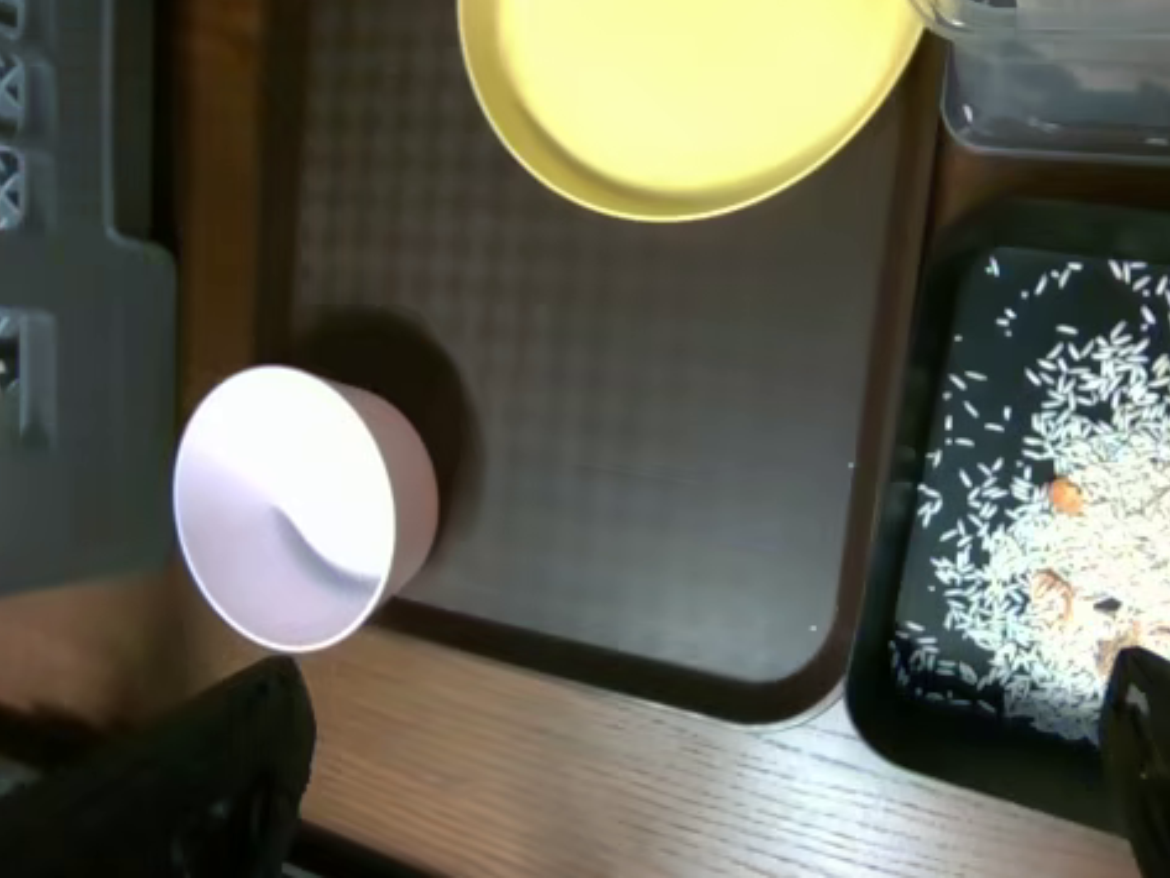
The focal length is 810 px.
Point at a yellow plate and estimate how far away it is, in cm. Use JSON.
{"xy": [674, 97], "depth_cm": 30.9}
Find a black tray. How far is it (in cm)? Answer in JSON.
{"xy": [634, 369], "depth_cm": 32.4}
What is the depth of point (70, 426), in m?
0.367
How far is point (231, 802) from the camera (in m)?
0.081
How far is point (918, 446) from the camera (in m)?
0.289
